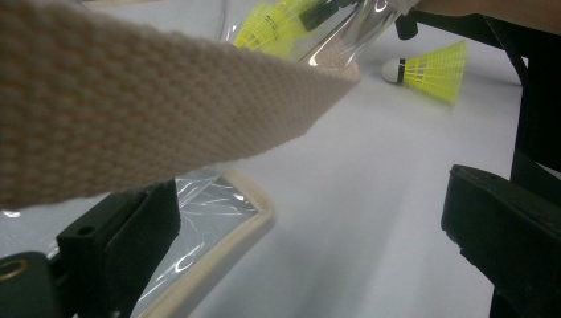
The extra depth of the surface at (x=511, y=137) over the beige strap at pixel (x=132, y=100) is 25.4 centimetres.
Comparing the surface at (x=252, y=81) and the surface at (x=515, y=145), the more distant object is the surface at (x=515, y=145).
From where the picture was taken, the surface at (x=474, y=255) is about 7.8 centimetres away.
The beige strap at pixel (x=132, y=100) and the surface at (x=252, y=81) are 2.0 centimetres apart.
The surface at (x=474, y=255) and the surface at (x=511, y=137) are 28.1 centimetres apart.
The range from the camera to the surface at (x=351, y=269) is 15.8 centimetres.
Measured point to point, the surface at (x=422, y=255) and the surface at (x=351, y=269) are 4.9 centimetres apart.
